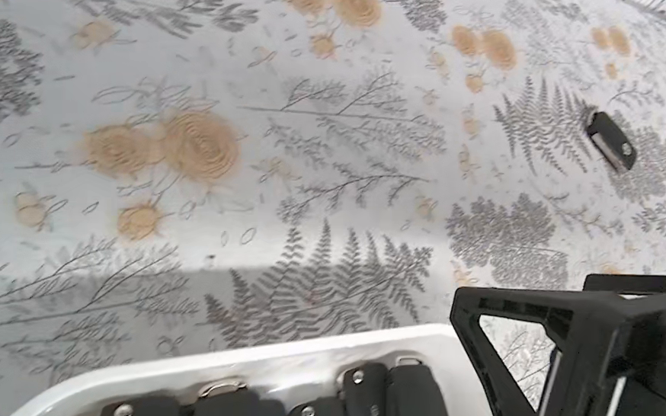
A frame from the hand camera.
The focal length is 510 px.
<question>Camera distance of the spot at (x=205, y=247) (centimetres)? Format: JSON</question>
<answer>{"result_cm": 32.4}</answer>
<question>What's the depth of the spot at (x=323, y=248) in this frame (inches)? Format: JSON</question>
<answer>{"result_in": 13.8}</answer>
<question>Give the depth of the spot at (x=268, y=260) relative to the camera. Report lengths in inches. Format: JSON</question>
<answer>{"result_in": 13.2}</answer>
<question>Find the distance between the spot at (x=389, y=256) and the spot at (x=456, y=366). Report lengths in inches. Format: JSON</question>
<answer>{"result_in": 3.5}</answer>
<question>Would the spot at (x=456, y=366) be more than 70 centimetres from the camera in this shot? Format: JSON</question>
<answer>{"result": false}</answer>
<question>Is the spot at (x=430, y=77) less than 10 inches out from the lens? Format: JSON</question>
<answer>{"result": false}</answer>
